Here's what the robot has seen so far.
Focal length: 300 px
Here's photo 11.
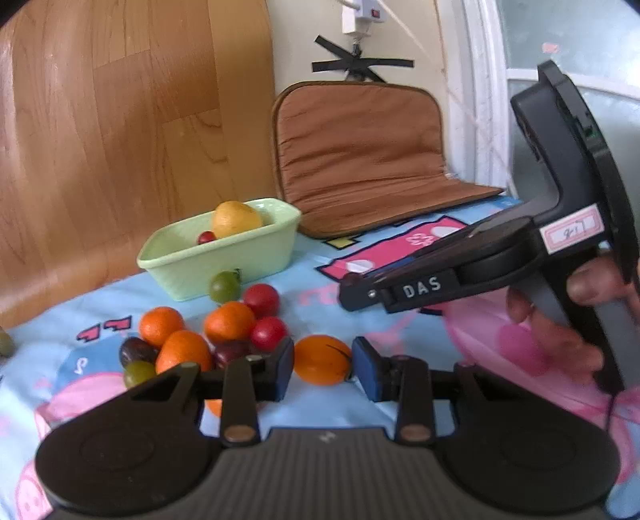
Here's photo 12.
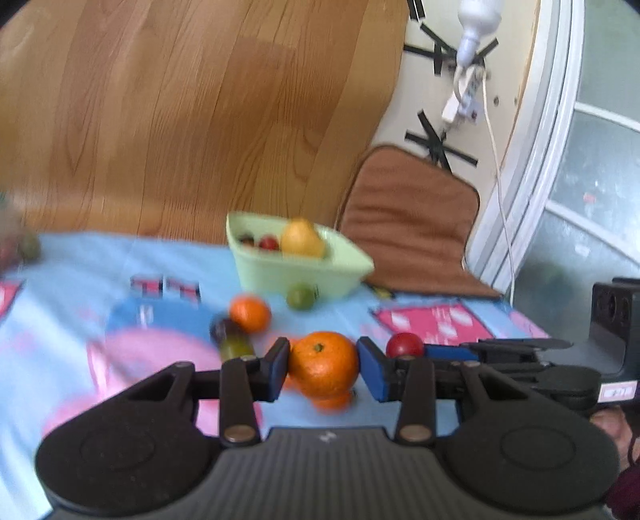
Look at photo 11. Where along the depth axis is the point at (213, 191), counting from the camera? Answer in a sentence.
The camera sees the point at (213, 191) at a depth of 42.1 centimeters.

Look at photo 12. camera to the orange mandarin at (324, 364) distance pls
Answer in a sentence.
Along the camera's viewing axis, the orange mandarin at (324, 364) is 13.7 centimeters out.

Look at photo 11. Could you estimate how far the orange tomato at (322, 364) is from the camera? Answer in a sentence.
From where the picture was taken, the orange tomato at (322, 364) is about 14.0 centimeters away.

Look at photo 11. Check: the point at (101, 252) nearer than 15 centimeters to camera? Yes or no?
no

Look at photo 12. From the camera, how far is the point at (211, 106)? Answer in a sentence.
From the lens, the point at (211, 106) is about 34.7 centimeters away.

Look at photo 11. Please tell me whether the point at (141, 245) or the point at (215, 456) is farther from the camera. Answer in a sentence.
Of the two, the point at (141, 245) and the point at (215, 456), the farther is the point at (141, 245).

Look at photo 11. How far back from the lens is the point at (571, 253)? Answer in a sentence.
The camera is separated from the point at (571, 253) by 9.5 centimeters.

